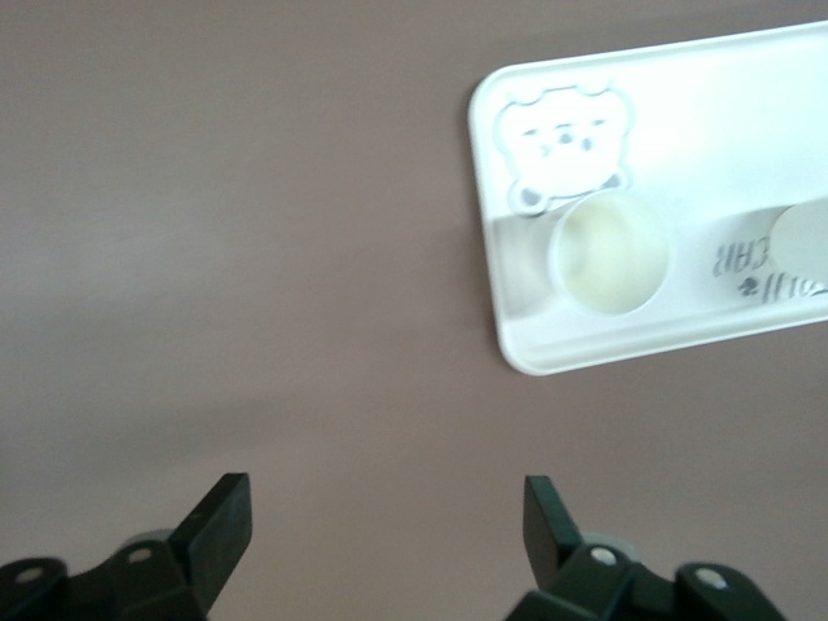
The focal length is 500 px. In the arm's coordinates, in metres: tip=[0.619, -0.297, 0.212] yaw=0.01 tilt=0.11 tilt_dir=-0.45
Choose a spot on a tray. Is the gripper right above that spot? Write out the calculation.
Tray: pixel (712, 126)
Spot straight below the gripper: (375, 361)
Offset right in the image ≈ 0.254 m
Offset up in the image ≈ 0.168 m
Image right, in the arm's axes = (cos(yaw), sin(yaw)) = (cos(0.01), sin(0.01)) = (1.000, 0.010)
Image up, in the arm's axes = (-sin(yaw), cos(yaw)) = (-0.010, 1.000)
Move = offset right × image right + offset up × image up = 0.254 × (1.000, 0.010) + 0.168 × (-0.010, 1.000) = (0.252, 0.171) m
Goal = tip + move = (0.619, -0.297) + (0.252, 0.171) = (0.871, -0.126) m
Distance to move = √(0.252² + 0.171²) = 0.305 m
Lined up (within 0.02 m)? 0.305 ≥ 0.02, so no
